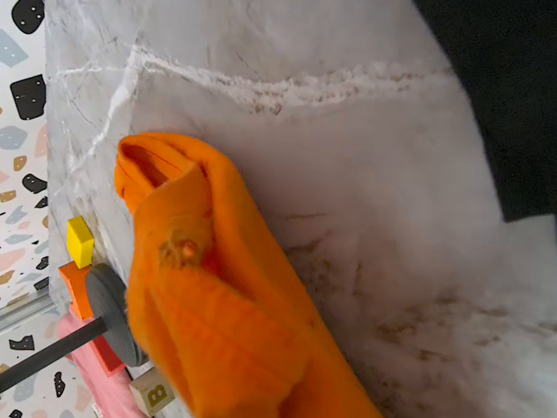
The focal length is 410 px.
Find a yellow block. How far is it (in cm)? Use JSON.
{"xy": [81, 243], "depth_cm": 42.4}
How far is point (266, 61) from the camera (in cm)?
16.2
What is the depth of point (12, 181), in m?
0.502
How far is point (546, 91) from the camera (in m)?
0.080
